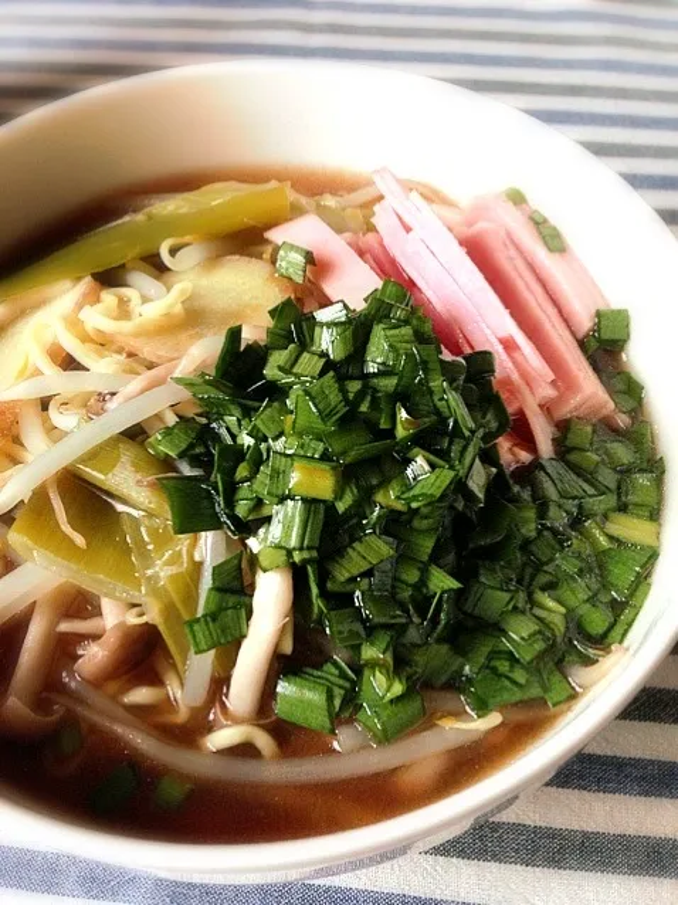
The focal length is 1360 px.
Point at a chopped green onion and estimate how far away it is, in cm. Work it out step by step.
Position in the image: (392, 717)
Edge pixels: (363, 728), (423, 704)
Size in the image = sqrt((423 - 363)^2 + (728 - 704)^2) = 65 px
Actual size: about 1.3 cm
Depth = focal length * actual size / size in the image = 1360 * 1.3 / 65 = 27.2 cm
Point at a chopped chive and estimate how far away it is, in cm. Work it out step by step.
Position in the image: (359, 558)
Edge pixels: (329, 572), (387, 543)
Size in the image = sqrt((387 - 329)^2 + (572 - 543)^2) = 65 px
Actual size: about 1.3 cm
Depth = focal length * actual size / size in the image = 1360 * 1.3 / 65 = 27.2 cm
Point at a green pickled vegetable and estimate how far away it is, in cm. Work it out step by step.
Position in the image: (169, 583)
Edge pixels: (142, 515), (219, 674)
Size in the image = sqrt((219 - 142)^2 + (674 - 515)^2) = 177 px
Actual size: about 3.7 cm
Depth = focal length * actual size / size in the image = 1360 * 3.7 / 177 = 28.4 cm
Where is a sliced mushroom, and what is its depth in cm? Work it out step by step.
Position in the image: (117, 653)
Edge pixels: (80, 675), (155, 629)
Size in the image = sqrt((155 - 80)^2 + (675 - 629)^2) = 88 px
Actual size: about 1.9 cm
Depth = focal length * actual size / size in the image = 1360 * 1.9 / 88 = 29.4 cm
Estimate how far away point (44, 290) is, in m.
0.328
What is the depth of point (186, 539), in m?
0.287
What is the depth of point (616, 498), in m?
0.306
